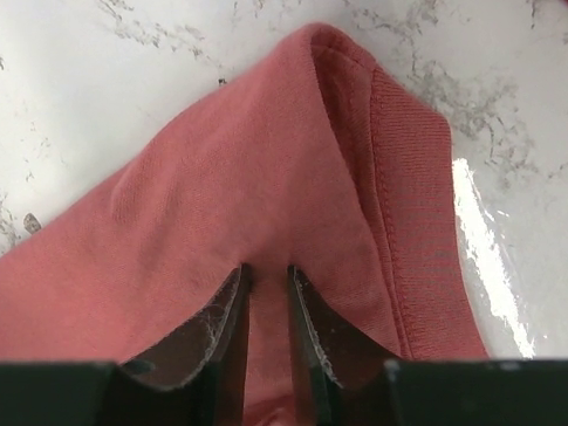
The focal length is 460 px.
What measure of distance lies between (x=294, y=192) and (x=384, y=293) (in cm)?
4.2

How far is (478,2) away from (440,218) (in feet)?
0.197

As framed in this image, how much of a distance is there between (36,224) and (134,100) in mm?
65

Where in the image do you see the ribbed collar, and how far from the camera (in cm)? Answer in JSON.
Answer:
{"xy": [416, 228], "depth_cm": 13.9}

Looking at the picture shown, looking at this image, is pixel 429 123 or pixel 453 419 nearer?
pixel 453 419

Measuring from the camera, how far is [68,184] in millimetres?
166

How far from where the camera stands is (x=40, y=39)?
0.155 m

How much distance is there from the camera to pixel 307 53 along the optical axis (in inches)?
4.96

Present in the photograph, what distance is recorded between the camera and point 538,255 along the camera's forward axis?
0.136m

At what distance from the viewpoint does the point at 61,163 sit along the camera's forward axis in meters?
0.164

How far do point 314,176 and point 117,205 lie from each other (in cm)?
7.0

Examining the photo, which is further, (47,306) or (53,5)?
(47,306)

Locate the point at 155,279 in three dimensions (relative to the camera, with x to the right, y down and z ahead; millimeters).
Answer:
(-46, 23, 161)

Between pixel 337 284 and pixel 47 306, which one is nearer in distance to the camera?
pixel 337 284

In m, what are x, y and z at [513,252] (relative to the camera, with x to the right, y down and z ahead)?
(0.068, 0.012, 0.137)

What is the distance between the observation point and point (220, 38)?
0.466ft

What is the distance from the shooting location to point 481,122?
13.1 cm

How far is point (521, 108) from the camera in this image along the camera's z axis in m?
0.128
